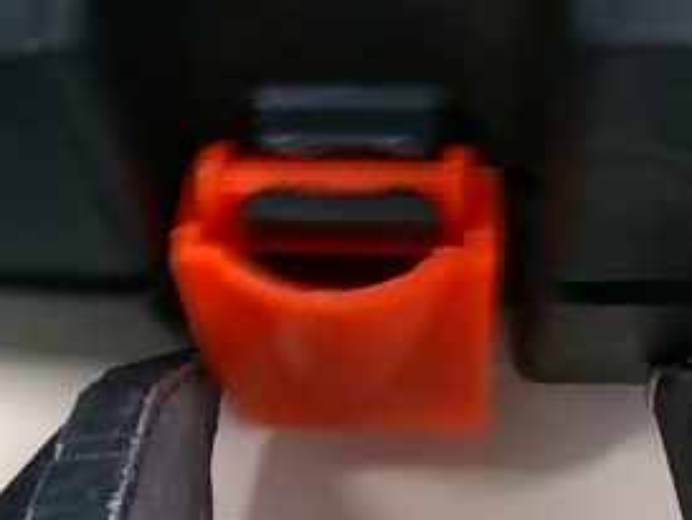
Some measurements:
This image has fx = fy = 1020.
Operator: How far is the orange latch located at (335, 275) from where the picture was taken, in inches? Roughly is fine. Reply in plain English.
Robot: Along the camera's viewing axis, the orange latch located at (335, 275) is 3 in out.
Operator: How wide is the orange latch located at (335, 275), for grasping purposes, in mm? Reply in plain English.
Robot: The orange latch located at (335, 275) measures 26 mm across.
